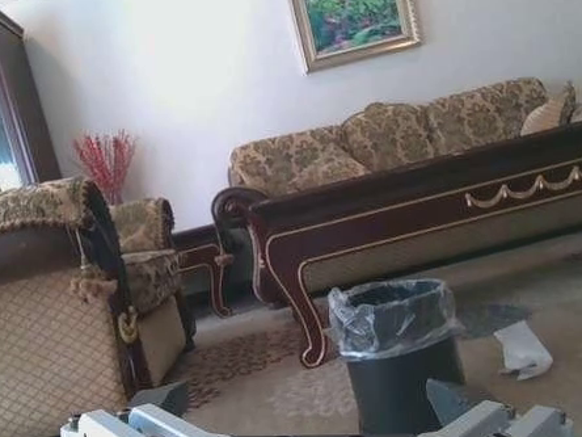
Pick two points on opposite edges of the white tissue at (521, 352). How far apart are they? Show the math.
True span: about 11.7 cm
Opposite edges: (509, 325), (532, 377)
Span in pixels = sqrt((532 - 509)^2 + (377 - 325)^2) = 57 px
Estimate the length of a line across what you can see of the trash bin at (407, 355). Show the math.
True span: about 19.6 cm
Opposite edges: (346, 363), (456, 350)
Span in pixels = sqrt((456 - 346)^2 + (363 - 350)^2) = 111 px
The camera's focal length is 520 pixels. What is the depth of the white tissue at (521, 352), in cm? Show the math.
Distance = focal length * true span / span in pixels = 520 * 11.7 / 57 = 106.7 cm
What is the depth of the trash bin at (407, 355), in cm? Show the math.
Distance = focal length * true span / span in pixels = 520 * 19.6 / 111 = 91.8 cm
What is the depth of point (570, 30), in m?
3.432
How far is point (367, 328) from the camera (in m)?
0.895
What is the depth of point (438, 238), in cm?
254.6
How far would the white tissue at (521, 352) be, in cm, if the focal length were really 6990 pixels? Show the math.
Distance = focal length * true span / span in pixels = 6990 * 11.7 / 57 = 1434.8 cm
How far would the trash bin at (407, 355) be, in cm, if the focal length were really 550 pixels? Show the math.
Distance = focal length * true span / span in pixels = 550 * 19.6 / 111 = 97.1 cm
